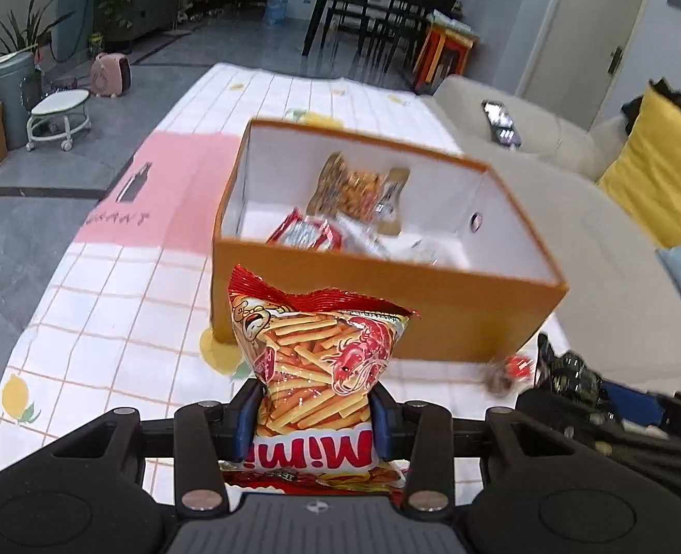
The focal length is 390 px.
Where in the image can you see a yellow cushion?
(666, 179)

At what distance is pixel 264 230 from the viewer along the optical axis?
0.424 m

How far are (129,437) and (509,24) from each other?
9.118 feet

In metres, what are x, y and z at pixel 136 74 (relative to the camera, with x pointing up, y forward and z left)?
(1.263, 1.882, 1.219)

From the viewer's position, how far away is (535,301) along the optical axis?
297 mm

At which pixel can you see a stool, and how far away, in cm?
(56, 115), 106.4 cm

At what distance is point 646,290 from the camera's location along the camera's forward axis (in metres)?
0.576

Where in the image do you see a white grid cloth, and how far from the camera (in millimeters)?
(106, 313), 300 millimeters

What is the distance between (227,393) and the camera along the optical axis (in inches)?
11.05

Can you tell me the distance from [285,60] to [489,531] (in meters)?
3.079

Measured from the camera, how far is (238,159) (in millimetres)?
324

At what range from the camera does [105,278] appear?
32.6 centimetres

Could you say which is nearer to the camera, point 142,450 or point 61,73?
point 142,450

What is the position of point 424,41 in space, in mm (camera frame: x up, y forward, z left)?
(1779, 2476, -654)

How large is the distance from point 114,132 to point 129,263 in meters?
1.331

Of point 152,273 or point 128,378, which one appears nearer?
point 128,378

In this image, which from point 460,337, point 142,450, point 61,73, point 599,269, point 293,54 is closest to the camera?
point 142,450

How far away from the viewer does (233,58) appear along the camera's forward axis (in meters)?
2.411

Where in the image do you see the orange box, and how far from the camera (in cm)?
(469, 317), 30.5 cm

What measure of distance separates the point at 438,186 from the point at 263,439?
16.13 inches

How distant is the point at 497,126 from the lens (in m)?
0.923
